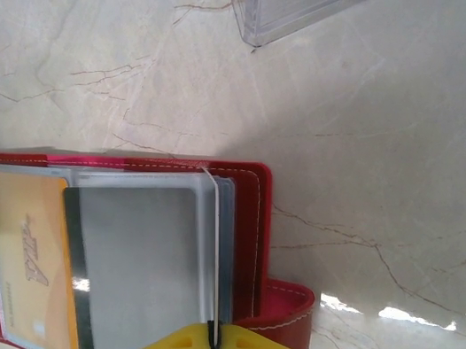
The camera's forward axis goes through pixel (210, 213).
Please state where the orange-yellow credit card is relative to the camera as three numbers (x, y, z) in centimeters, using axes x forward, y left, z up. (16.7, 8.4, -4.2)
